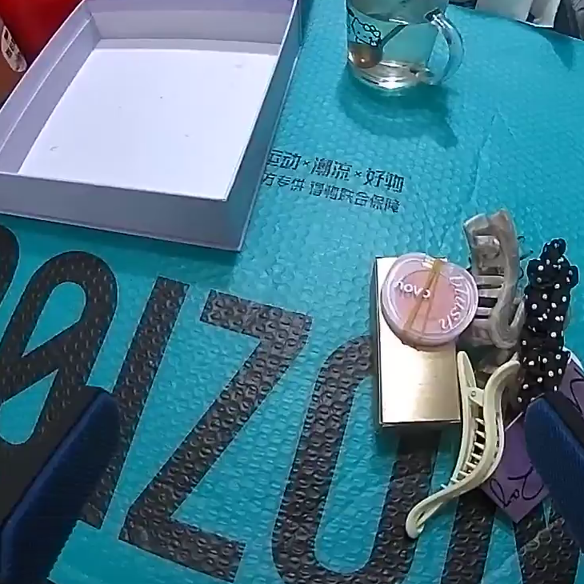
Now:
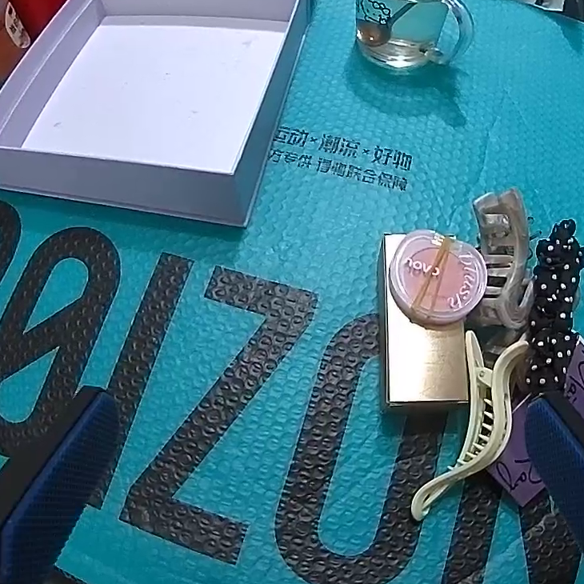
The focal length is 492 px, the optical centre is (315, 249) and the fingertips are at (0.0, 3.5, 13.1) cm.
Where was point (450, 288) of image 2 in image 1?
[441, 310]
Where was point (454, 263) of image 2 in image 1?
[444, 285]
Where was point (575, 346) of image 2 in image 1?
[567, 364]
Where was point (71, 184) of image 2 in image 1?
[68, 209]
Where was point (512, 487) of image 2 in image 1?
[505, 504]
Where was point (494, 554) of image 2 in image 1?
[489, 569]
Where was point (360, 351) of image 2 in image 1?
[354, 372]
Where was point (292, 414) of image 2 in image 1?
[287, 435]
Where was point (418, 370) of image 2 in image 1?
[410, 390]
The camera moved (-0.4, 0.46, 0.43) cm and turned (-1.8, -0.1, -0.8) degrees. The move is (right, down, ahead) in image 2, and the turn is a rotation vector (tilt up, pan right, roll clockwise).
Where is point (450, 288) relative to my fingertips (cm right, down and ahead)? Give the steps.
Match in image 1: (441, 310)
Lens distortion: small
Without the rotation = (441, 310) rotated by (1.8, 0.1, 0.8) degrees = (441, 296)
Parallax in x = 441 - 450 = -9 px, too small to triangulate
Depth by eye: about 25.8 cm
Right of the camera: about 7.3 cm
Down from the camera: about 2.1 cm
Offset = (right, down, depth) - fingertips = (7.3, 2.1, 25.8) - (0.0, 3.5, 13.1) = (7.3, -1.4, 12.7) cm
Between the fingers? no
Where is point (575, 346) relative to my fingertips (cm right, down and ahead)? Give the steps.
Match in image 1: (567, 364)
Lens distortion: too large to triangulate
Depth by eye: about 24.0 cm
Right of the camera: about 14.3 cm
Down from the camera: about 5.3 cm
Offset = (right, down, depth) - fingertips = (14.3, 5.3, 24.0) - (0.0, 3.5, 13.1) = (14.3, 1.8, 10.9) cm
Between the fingers? no
